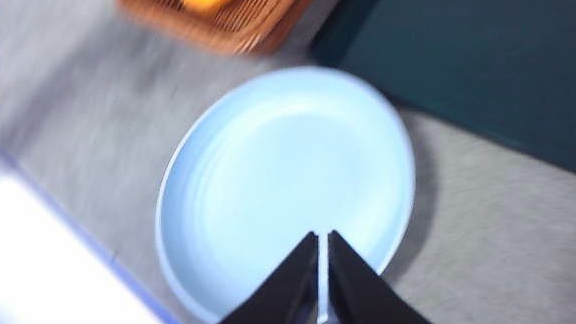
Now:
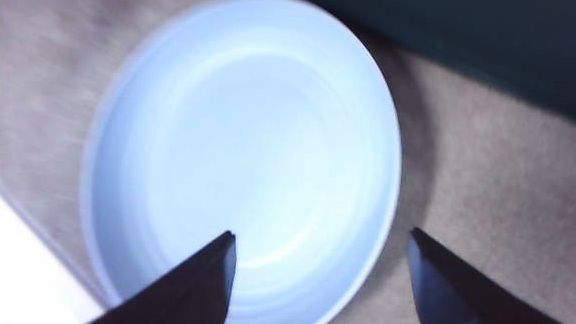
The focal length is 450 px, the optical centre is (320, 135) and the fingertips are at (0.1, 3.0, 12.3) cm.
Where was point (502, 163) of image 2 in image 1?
[485, 187]
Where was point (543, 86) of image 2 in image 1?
[511, 134]
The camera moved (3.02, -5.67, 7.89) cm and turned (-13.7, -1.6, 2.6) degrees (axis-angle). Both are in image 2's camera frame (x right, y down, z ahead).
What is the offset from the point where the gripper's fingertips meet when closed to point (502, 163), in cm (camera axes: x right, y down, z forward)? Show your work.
Match in image 1: (485, 187)
Lens distortion: small
With the camera's turn undone = (485, 187) rotated by (13.7, 1.6, -2.6) degrees = (500, 71)
Disparity in y = 71 - 163 = -92 px
Pixels from centre = 71 - 135 = -64 px
Depth = (focal length * move down - pixels from centre * move ahead) / disparity = (450 * (-5.67) - (-64) * 7.89) / (-92) = (-2551.5 - (-504.96)) / (-92) = -2046.54 / (-92) = 22.2 cm
Right of the camera = (x - centre x) * depth / focal length = (502 - 320) * 22.2 / 450 = 9.0 cm
Down from the camera = (y - centre y) * depth / focal length = (163 - 135) * 22.2 / 450 = 1.4 cm
From the fingertips = (right, down, depth) - fingertips = (9.0, 1.4, 22.2) - (0.1, 3.0, 12.3) = (8.9, -1.6, 9.9) cm
Is that point where the fingertips would close? no
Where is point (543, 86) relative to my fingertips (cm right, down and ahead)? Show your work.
Match in image 1: (511, 134)
Lens distortion: small
With the camera's turn undone = (511, 134) rotated by (13.7, 1.6, -2.6) degrees = (530, 14)
Disparity in y = 14 - 86 = -72 px
Pixels from centre = 14 - 135 = -121 px
Depth = (focal length * move down - pixels from centre * move ahead) / disparity = (450 * (-5.67) - (-121) * 7.89) / (-72) = (-2551.5 - (-954.69)) / (-72) = -1596.81 / (-72) = 22.2 cm
Right of the camera = (x - centre x) * depth / focal length = (543 - 320) * 22.2 / 450 = 11.0 cm
Down from the camera = (y - centre y) * depth / focal length = (86 - 135) * 22.2 / 450 = -2.4 cm
From the fingertips = (right, down, depth) - fingertips = (11.0, -2.4, 22.2) - (0.1, 3.0, 12.3) = (10.9, -5.4, 9.9) cm
Is that point where the fingertips would close? no
